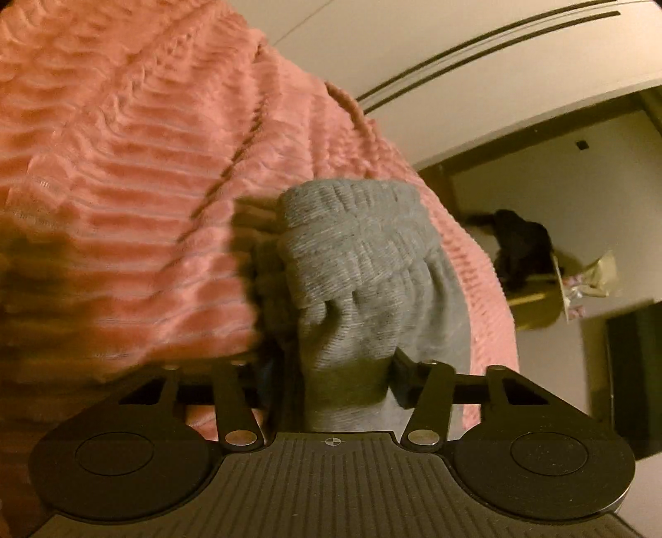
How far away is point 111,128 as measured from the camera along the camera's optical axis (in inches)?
3.93

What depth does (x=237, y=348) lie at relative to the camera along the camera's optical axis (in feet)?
0.423

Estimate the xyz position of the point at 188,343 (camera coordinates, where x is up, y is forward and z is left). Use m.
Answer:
(-0.029, 0.113, 0.058)

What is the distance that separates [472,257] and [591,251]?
78.05 inches

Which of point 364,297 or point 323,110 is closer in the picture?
point 364,297

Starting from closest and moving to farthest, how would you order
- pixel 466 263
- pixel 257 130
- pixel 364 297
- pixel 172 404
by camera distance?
1. pixel 172 404
2. pixel 364 297
3. pixel 257 130
4. pixel 466 263

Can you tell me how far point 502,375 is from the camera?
8.3 centimetres

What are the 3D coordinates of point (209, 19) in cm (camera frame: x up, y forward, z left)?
(18.3, 15.4, 9.0)

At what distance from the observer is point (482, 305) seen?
18.92 inches

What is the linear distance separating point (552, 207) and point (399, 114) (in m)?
1.664

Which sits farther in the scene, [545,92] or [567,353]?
[567,353]

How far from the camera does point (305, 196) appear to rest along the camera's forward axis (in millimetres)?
134

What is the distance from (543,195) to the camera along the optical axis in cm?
205.0

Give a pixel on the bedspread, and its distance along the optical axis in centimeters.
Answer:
[123, 165], 10.4 centimeters

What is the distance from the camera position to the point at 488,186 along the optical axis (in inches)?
95.87

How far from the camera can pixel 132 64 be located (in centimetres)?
10.6

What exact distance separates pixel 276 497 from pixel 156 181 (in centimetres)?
12.8

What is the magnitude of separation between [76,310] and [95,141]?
0.071m
